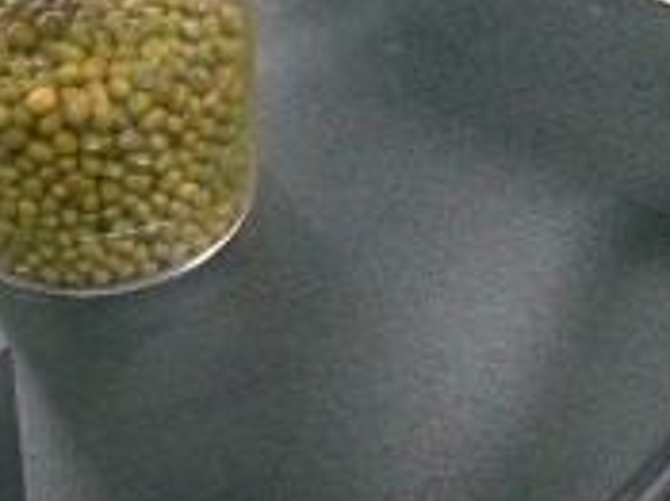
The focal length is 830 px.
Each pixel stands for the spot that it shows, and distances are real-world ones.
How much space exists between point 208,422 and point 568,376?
0.063 metres

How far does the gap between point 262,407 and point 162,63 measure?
58 millimetres

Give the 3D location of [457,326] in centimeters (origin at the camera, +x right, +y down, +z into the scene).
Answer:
(2.2, 1.4, 15.4)

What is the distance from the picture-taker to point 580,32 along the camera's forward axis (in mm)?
225

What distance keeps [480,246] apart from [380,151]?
0.035 metres

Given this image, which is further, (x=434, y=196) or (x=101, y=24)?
(x=434, y=196)

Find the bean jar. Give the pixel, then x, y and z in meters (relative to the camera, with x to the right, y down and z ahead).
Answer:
(74, 105), at (-0.040, -0.022, 0.127)

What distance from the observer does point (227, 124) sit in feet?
0.493

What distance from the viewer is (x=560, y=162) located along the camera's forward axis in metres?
0.188

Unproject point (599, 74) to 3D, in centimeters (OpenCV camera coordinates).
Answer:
(6.4, -4.2, 21.2)

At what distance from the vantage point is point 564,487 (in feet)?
0.429

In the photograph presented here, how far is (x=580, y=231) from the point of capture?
17.3cm

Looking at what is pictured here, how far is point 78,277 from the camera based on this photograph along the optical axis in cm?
15.1

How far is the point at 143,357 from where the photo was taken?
0.145 m

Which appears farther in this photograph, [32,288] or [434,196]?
[434,196]

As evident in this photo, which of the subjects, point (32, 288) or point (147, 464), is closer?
point (147, 464)

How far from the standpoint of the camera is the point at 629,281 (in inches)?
6.42

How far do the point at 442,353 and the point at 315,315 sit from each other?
0.024m
